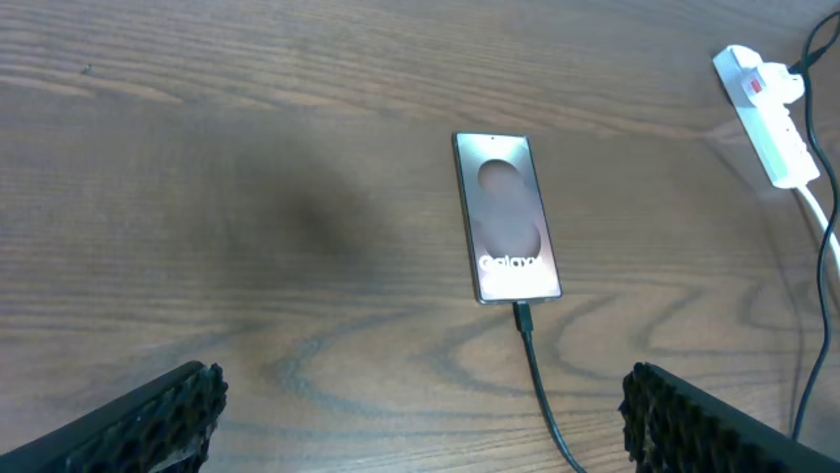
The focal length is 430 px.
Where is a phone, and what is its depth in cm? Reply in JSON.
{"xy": [508, 238], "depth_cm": 37.1}
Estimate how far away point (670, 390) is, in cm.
8.1
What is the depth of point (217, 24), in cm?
37.3
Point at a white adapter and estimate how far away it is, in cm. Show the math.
Location: (759, 83)
Opposite edges: (745, 47), (810, 180)
Size in the image = √((810 − 745)² + (180 − 47)²) = 148 px
True size ≈ 19.5 cm
Distance = focal length × true size / size in the image = 430 × 19.5 / 148 = 56.7 cm
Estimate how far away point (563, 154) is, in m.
0.44
